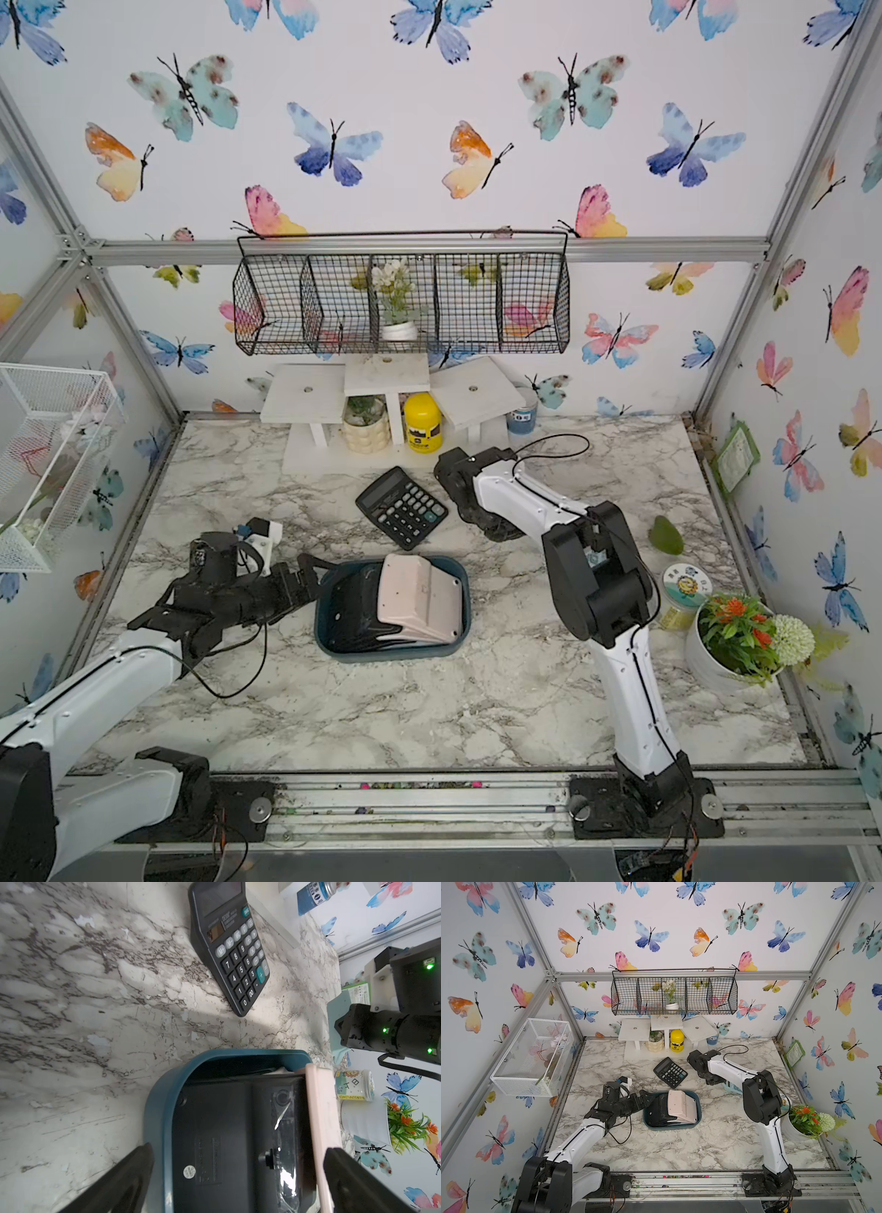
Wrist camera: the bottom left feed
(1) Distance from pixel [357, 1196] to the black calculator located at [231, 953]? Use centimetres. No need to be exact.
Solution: Somewhere around 23cm.
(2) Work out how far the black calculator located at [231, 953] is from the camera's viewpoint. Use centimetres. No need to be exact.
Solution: 23cm, roughly.
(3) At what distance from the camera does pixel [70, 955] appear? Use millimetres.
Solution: I'd say 147mm.
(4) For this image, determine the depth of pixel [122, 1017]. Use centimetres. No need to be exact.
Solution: Depth: 17cm.
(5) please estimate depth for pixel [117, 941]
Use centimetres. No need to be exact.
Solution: I'd say 17cm.
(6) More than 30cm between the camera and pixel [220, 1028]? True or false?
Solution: false
